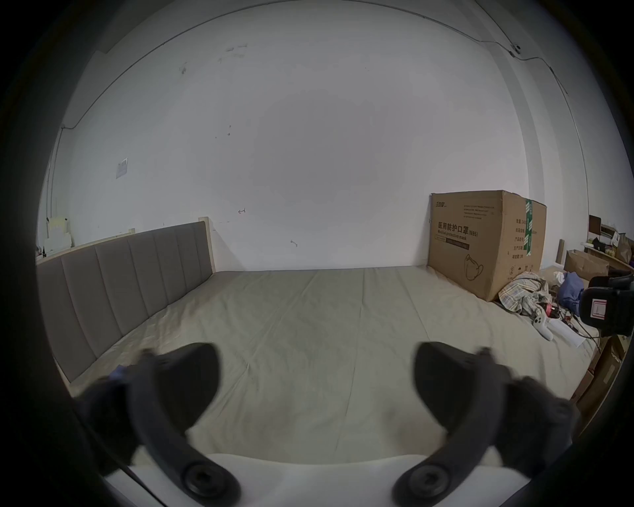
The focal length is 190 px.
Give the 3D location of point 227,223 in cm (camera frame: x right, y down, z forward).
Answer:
(-59.8, -19.9, 113.6)

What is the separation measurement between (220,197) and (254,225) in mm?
310

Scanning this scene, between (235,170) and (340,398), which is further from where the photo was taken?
(235,170)

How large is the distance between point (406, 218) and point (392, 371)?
990 mm

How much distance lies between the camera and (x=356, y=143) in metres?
1.008

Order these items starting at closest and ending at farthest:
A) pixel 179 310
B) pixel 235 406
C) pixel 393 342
pixel 235 406 → pixel 393 342 → pixel 179 310

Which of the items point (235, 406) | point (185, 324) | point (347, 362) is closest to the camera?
point (235, 406)

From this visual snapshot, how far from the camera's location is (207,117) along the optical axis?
3.109ft

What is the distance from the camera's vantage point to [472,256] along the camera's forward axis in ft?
2.375

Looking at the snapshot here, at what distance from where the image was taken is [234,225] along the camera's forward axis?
1.139m

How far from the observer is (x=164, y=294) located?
67.1cm

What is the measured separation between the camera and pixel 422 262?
118.6cm

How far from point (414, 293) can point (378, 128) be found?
1000 millimetres

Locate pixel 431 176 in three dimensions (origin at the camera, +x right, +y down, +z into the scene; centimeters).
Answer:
(76.7, -52.0, 104.0)

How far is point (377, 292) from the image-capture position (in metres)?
0.805

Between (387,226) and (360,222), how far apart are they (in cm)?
17.7

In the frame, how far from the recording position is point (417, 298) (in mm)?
716

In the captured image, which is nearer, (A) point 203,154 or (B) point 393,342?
(B) point 393,342

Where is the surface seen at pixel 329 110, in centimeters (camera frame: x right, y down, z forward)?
(7.4, -90.5, 95.3)

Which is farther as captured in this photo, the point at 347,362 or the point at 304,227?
the point at 304,227

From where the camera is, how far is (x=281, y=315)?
650 mm

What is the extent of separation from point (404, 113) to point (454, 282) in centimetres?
111.5

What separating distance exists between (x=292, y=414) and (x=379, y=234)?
3.509ft
